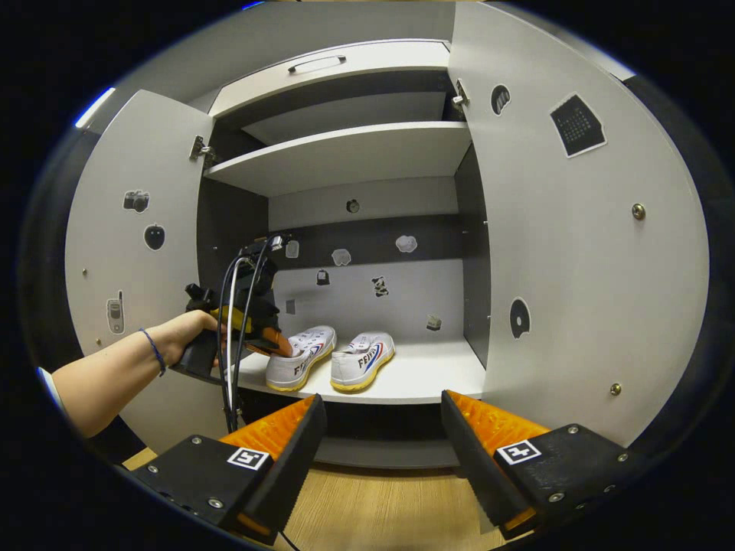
Query: The point at (485, 258) vs the point at (406, 425): is the first one nearer the camera? Return a boolean.
Result: True
Query: What's the camera's distance to the point at (377, 363)?
Result: 281 millimetres.
Query: The point at (495, 335) — depth?
Result: 187 millimetres.
Query: Find the depth of the point at (468, 152).
Result: 250 millimetres.
Query: the depth at the point at (475, 174)?
Result: 240 millimetres.
Query: From this vantage point, how far off is the point at (431, 437)?
Result: 321 millimetres.
Query: The point at (406, 425) from the point at (475, 174), distance?
Result: 465 millimetres.
Query: Measure the point at (468, 152) to the point at (495, 335), straight line.
Result: 244 millimetres.
